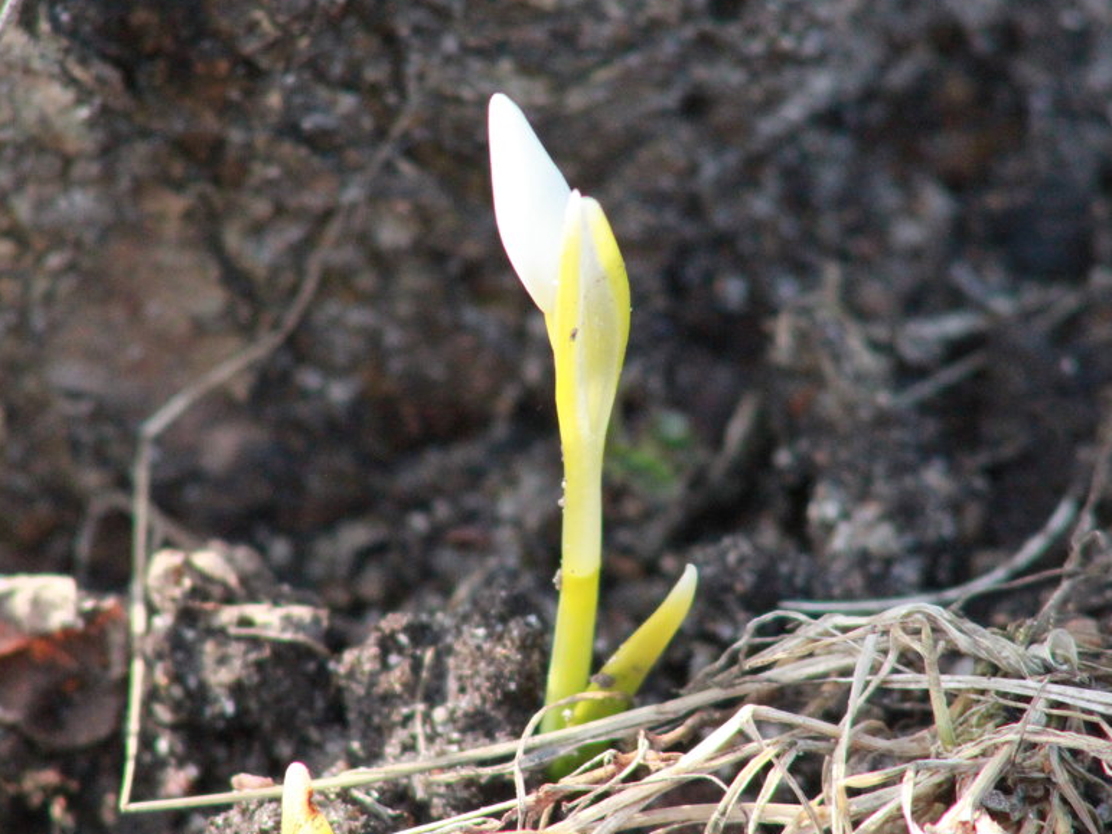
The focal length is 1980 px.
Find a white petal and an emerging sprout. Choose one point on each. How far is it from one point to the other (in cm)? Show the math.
White petal: at (527, 199), depth: about 21.5 cm
Emerging sprout: at (586, 401), depth: about 21.8 cm
Difference in the image plane: about 2.3 cm
Depth difference = 21.8 - 21.5 = 0.3 cm
Straight-line distance = sqrt(difference in the image plane^2 + depth difference^2) = sqrt(2.3^2 + 0.3^2) = 2.3 cm
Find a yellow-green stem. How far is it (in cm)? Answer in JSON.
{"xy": [573, 585], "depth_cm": 22.6}
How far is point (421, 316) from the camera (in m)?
0.294
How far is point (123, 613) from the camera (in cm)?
26.3
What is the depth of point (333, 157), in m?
0.273
